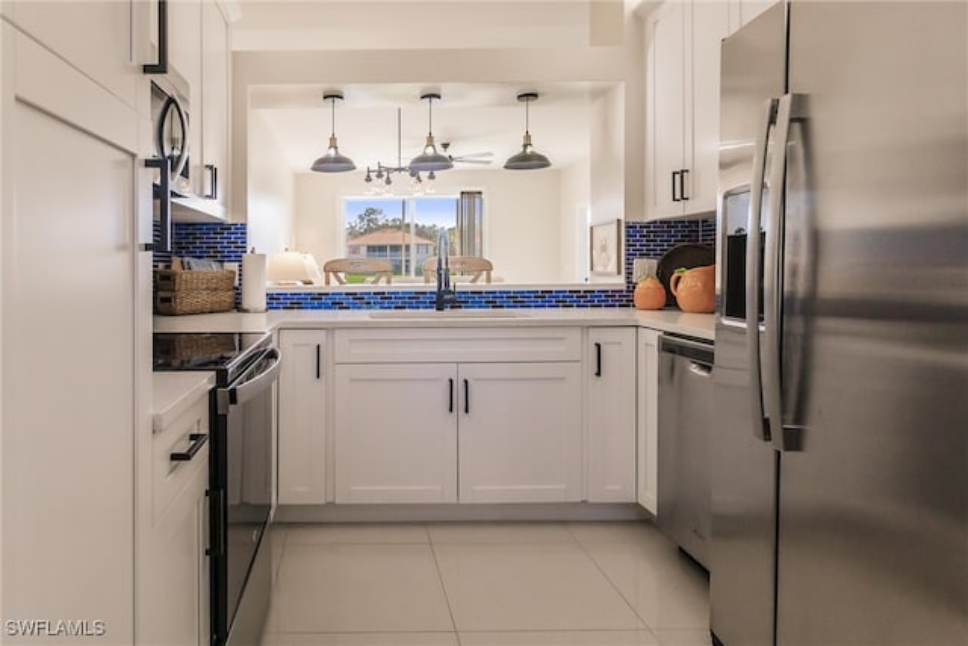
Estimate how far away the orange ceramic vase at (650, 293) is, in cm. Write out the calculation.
Opposite edges: (649, 275), (649, 310)
Actual size ~ 16.2 cm
Size in the image = 310 - 275 = 35 px
Focal length ~ 730 px
Distance from the camera = focal length * actual size / size in the image = 730 * 16.2 / 35 = 337.9 cm
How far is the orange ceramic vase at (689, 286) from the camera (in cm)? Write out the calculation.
Opposite edges: (696, 267), (696, 314)
Actual size ~ 19.9 cm
Size in the image = 314 - 267 = 47 px
Distance from the camera = focal length * actual size / size in the image = 730 * 19.9 / 47 = 309.1 cm
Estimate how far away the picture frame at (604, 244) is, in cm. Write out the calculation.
Opposite edges: (606, 221), (606, 276)
Actual size ~ 28.9 cm
Size in the image = 276 - 221 = 55 px
Distance from the camera = focal length * actual size / size in the image = 730 * 28.9 / 55 = 383.6 cm
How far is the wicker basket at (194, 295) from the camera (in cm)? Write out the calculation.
Opposite edges: (153, 290), (235, 290)
Actual size ~ 34.1 cm
Size in the image = 235 - 153 = 82 px
Distance from the camera = focal length * actual size / size in the image = 730 * 34.1 / 82 = 303.6 cm
